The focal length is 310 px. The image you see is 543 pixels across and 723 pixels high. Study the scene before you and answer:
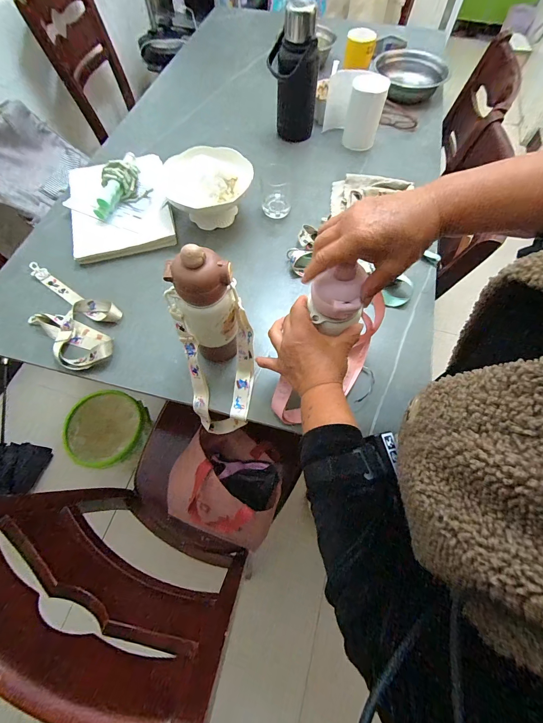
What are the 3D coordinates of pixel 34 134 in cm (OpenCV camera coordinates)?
(-74.5, -71.4, 96.3)

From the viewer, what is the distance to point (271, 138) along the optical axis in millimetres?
817

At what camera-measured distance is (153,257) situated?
2.099 ft

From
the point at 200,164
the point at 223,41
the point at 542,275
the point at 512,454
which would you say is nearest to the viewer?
the point at 512,454

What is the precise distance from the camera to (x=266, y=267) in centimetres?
65.8

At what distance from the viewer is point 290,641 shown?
47.65 inches

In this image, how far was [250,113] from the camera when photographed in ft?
2.81

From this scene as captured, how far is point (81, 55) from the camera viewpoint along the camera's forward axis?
3.554 feet

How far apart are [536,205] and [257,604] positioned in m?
1.57

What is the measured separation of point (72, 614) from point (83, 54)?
1.64 metres

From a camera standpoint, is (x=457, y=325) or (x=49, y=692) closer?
(x=49, y=692)

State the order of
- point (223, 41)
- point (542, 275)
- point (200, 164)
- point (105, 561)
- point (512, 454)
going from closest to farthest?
point (512, 454)
point (542, 275)
point (105, 561)
point (200, 164)
point (223, 41)

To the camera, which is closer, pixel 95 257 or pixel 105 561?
pixel 105 561

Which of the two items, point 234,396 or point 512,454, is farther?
point 234,396

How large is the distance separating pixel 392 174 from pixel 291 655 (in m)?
1.68

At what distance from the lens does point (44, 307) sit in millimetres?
606

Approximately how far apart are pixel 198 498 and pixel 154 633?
0.720ft

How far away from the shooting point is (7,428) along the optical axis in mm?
1222

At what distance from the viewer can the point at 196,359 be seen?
0.49 m

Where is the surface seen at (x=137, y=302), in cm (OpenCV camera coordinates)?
(-26.3, -11.6, 60.2)

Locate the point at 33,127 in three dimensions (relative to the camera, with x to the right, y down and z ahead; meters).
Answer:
(-0.737, -0.725, 0.949)

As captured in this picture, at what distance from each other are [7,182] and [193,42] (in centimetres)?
75.4

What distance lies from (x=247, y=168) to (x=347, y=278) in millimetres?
435
